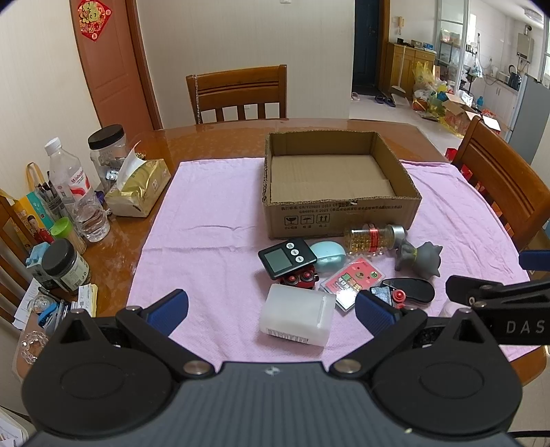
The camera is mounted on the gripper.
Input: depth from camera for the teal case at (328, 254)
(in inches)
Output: 14.5
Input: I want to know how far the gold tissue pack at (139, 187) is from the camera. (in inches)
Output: 18.0
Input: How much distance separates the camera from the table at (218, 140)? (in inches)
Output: 26.6
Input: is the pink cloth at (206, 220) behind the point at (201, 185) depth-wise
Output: no
